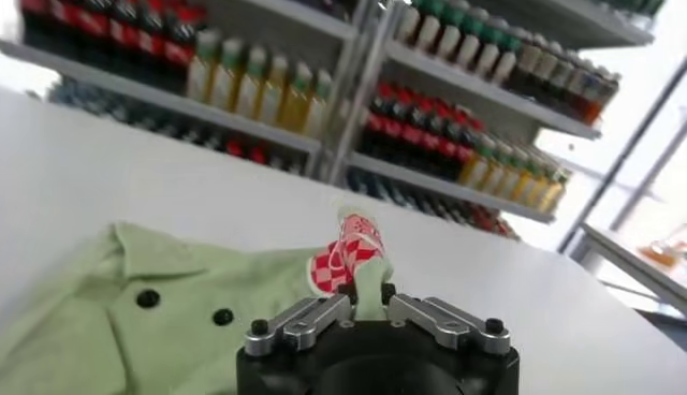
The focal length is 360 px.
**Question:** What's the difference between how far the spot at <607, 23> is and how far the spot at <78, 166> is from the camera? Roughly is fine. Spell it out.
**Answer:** seventy-four centimetres

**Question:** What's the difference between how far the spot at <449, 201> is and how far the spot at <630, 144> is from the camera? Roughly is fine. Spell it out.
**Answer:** thirty-two centimetres

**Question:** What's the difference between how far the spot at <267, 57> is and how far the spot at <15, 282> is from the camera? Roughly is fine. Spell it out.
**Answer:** eighty-two centimetres

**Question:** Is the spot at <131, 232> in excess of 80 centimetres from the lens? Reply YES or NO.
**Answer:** NO

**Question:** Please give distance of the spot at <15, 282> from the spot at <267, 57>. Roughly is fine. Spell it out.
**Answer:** ninety-seven centimetres

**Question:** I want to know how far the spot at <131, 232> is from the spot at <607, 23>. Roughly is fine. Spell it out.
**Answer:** one hundred forty-eight centimetres

